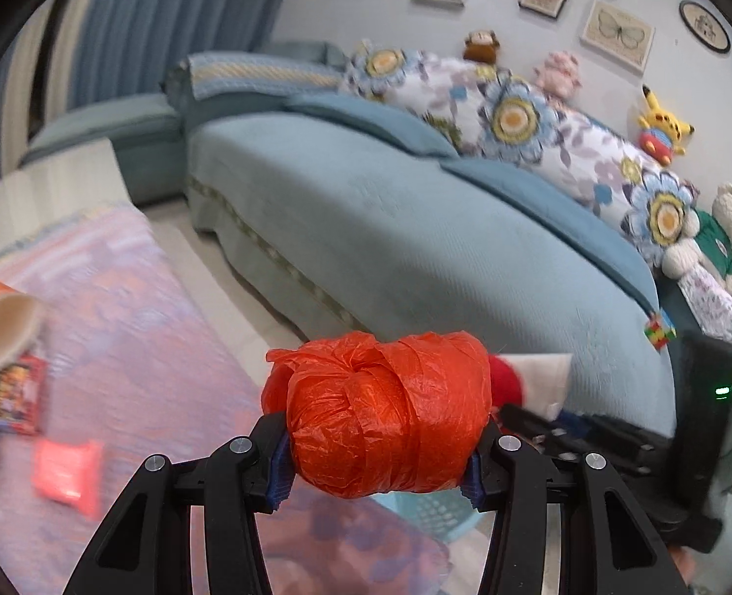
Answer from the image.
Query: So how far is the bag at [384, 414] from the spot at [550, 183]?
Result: Approximately 0.901 m.
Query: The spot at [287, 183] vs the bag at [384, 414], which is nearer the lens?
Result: The bag at [384, 414] is nearer the lens.
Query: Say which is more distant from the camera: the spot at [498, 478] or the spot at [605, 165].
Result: My answer is the spot at [605, 165].
